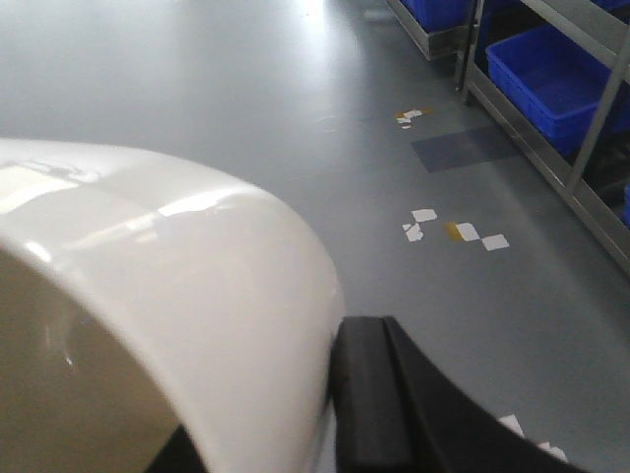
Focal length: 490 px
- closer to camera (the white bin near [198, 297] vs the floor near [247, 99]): The white bin
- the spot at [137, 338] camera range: 7 cm
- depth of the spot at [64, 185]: 9 cm
